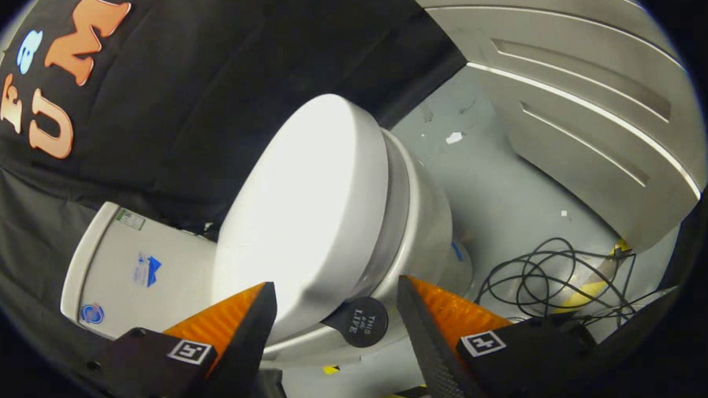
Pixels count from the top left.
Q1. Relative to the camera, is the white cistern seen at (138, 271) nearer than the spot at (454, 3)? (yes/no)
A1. No

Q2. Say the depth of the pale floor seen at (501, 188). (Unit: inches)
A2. Around 24.5in.

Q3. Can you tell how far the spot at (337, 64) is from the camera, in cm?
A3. It's about 90.0cm away.

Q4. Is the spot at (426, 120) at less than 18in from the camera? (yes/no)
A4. No

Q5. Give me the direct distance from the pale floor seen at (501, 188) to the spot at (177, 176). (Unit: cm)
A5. Looks like 131.5cm.

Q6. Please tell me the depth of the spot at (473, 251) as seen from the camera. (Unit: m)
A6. It's about 0.602m away.

